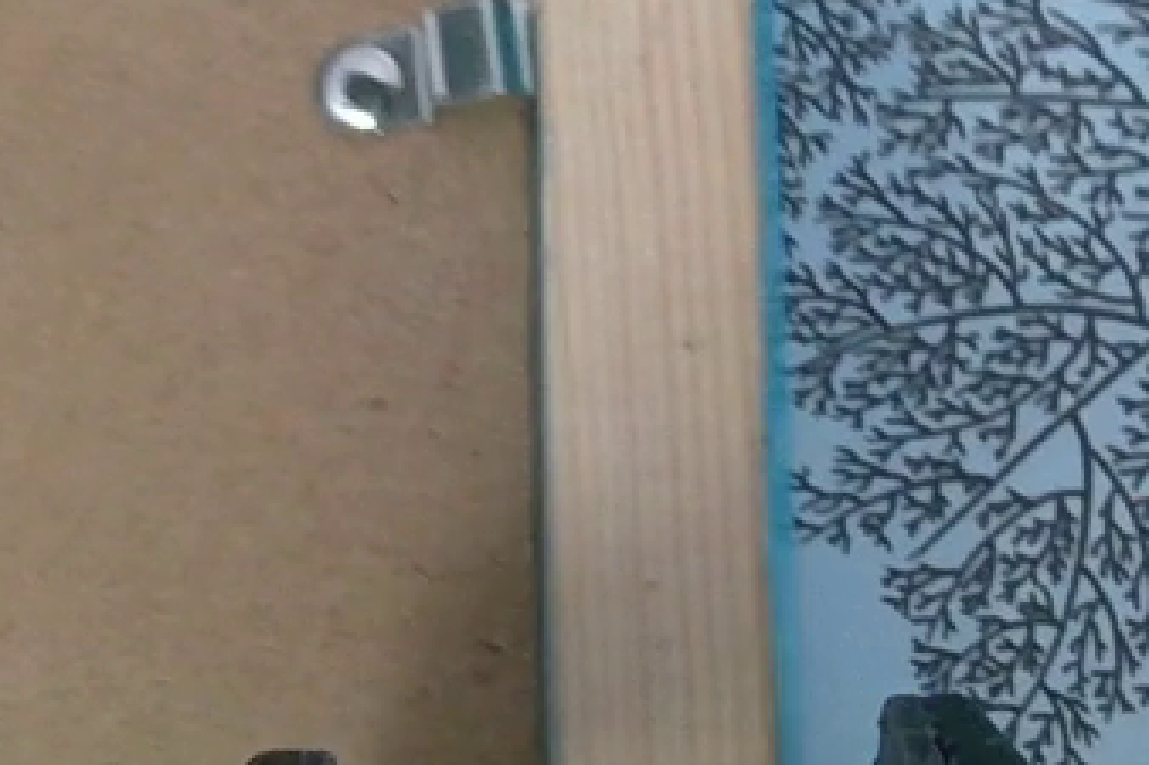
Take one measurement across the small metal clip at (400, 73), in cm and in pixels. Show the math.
Actual span ≈ 1.9 cm
Edges: (317, 97), (533, 37)
Span in the image = √((533 − 317)² + (97 − 37)²) = 224 px
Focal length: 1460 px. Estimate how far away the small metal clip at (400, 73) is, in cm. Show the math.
Depth = focal length × actual span / span in the image = 1460 × 1.9 / 224 = 12.4 cm
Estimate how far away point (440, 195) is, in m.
0.12
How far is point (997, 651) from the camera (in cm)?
10.6
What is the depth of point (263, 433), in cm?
11.9
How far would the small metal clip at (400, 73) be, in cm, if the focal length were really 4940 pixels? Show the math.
Depth = focal length × actual span / span in the image = 4940 × 1.9 / 224 = 41.9 cm
